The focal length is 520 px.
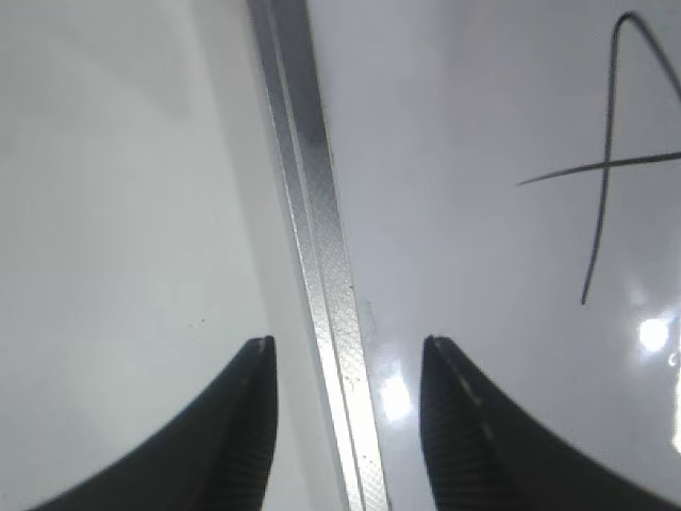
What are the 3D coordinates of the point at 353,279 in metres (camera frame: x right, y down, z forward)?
(0.006, 0.020, 0.248)

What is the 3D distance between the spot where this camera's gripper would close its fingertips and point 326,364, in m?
0.148

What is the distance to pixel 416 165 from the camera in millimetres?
229

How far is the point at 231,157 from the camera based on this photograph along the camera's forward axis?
0.218m

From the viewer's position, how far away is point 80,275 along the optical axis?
22.8 centimetres

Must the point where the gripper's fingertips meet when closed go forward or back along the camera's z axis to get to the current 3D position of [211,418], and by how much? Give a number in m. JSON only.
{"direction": "back", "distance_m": 0.038}

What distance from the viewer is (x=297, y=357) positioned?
10.29 inches

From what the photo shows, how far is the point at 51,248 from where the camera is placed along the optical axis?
222 millimetres

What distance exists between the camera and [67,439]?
0.259 metres

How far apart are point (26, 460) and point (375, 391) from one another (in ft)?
0.579

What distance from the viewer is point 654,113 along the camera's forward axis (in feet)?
0.775

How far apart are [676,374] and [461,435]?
0.275 meters

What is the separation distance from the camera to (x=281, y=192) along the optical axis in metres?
0.226

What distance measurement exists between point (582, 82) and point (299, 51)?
121 millimetres

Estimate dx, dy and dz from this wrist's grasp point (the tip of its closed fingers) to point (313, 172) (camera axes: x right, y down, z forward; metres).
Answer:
(-0.014, -0.060, 0.105)

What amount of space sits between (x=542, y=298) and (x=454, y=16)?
0.471 ft

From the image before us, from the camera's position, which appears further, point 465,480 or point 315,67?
point 315,67

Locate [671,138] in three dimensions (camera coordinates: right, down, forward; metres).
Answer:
(0.152, -0.045, 0.243)

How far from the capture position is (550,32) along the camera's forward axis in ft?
0.706

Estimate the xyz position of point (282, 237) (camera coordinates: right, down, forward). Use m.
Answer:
(-0.026, 0.000, 0.235)

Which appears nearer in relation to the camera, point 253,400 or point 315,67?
point 253,400

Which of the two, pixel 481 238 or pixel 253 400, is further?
pixel 481 238

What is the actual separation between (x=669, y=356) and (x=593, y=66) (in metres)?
0.173

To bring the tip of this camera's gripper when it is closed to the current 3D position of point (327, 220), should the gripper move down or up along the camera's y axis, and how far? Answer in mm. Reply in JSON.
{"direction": "up", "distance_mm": 39}

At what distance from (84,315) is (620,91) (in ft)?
0.841
